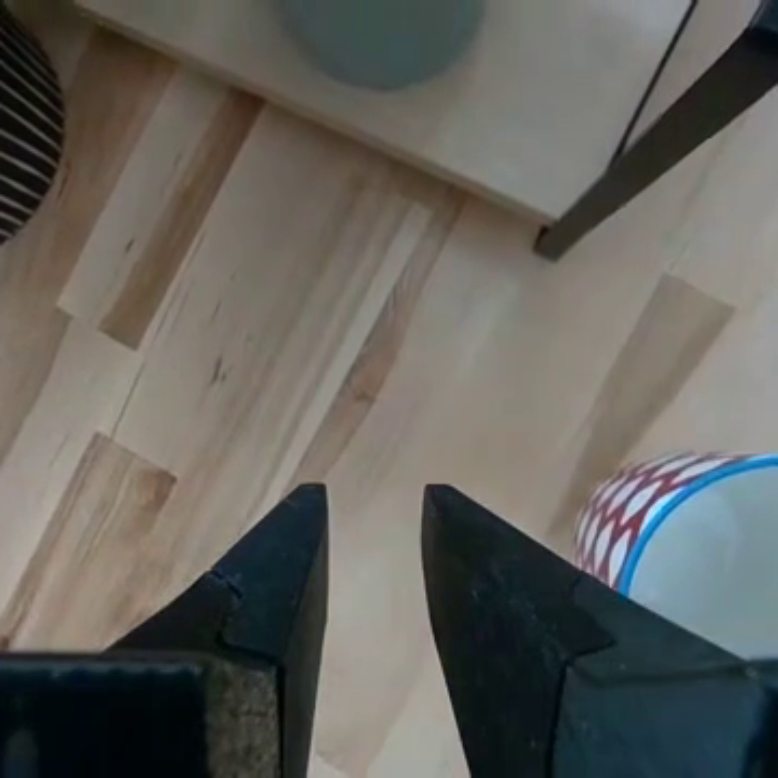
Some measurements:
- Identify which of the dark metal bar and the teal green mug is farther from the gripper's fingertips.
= teal green mug
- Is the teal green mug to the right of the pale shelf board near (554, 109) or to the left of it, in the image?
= left
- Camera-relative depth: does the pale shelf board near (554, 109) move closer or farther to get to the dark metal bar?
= closer
